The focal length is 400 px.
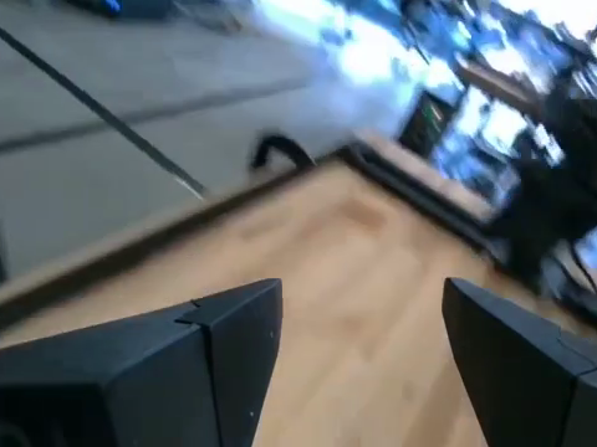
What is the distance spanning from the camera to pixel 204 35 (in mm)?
3557

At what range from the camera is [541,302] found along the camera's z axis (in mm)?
595

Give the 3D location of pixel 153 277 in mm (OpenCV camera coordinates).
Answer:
(-153, 58, 437)

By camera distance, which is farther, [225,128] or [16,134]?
[225,128]

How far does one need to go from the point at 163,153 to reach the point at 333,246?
1759 millimetres

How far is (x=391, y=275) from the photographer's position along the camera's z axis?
548 millimetres

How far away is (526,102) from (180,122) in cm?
181.3

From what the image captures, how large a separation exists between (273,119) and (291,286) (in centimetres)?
239.7

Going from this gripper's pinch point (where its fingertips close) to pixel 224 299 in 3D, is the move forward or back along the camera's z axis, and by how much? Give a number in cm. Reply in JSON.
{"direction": "back", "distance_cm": 2.1}

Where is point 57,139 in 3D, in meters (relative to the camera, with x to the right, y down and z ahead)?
(-1.118, -0.391, 1.949)

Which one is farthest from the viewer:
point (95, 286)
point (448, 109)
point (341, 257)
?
point (448, 109)

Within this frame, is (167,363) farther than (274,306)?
No

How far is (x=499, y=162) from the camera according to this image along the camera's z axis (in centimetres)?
283.3

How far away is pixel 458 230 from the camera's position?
66.7 centimetres

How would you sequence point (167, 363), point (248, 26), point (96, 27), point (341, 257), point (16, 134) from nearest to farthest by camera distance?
point (167, 363) < point (341, 257) < point (16, 134) < point (96, 27) < point (248, 26)

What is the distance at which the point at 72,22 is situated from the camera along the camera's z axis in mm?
2940

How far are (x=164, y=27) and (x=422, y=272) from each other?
352.0 cm

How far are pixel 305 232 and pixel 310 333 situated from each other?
0.164 m

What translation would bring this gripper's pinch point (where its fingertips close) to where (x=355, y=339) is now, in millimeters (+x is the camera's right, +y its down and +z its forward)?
(47, 111, 341)

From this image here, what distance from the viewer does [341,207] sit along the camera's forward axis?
0.633m

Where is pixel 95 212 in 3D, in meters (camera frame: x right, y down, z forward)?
(-0.818, -0.042, 1.679)

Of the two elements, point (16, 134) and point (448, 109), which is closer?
point (16, 134)

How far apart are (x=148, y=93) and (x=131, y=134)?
48.9 cm

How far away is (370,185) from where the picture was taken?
713mm

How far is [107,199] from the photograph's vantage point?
1753 mm

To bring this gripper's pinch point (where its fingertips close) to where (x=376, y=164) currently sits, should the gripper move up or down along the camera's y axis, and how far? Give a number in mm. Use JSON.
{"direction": "up", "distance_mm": 131}

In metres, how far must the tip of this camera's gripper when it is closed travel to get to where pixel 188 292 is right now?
0.357
